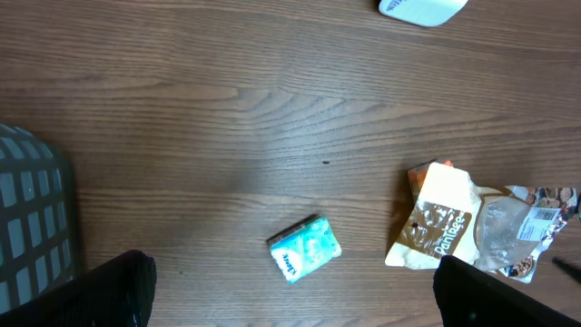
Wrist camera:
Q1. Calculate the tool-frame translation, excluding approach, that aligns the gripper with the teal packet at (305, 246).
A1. You'd move 1.5 centimetres right and 16.3 centimetres down.

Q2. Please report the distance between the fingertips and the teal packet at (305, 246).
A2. 25.4 centimetres, roughly.

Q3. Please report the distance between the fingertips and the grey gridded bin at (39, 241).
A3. 24.4 centimetres, roughly.

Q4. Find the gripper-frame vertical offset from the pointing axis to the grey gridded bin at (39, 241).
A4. Move 8.5 centimetres down.

